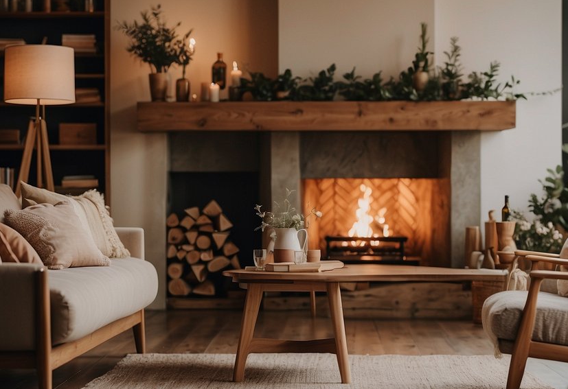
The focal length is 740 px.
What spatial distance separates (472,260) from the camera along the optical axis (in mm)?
5347

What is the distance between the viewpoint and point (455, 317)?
5.39 m

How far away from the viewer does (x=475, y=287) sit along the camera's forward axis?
17.2 ft

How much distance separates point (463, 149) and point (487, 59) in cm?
78

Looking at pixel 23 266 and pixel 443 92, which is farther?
pixel 443 92

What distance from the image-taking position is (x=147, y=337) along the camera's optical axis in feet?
14.9

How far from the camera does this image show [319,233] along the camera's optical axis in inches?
238

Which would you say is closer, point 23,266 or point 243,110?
point 23,266

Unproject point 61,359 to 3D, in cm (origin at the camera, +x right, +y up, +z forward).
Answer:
(-88, -66, 294)

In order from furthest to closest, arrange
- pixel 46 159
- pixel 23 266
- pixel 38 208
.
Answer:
pixel 46 159 > pixel 38 208 > pixel 23 266

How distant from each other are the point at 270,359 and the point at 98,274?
39.9 inches

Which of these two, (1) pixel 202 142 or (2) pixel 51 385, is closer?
(2) pixel 51 385

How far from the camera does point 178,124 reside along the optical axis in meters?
5.52

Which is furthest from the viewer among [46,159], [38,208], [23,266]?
[46,159]

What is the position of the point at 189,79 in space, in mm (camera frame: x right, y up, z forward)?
(-746, 908, 5898)

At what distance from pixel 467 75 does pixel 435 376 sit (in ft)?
9.87

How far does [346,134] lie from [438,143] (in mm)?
726

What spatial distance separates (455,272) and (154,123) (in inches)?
114

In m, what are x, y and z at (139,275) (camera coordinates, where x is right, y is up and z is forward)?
(-0.75, -0.42, 3.84)

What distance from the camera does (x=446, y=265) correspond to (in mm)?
5568

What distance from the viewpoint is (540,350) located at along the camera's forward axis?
9.27ft

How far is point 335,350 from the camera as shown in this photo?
3.29 meters

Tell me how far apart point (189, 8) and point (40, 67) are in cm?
141
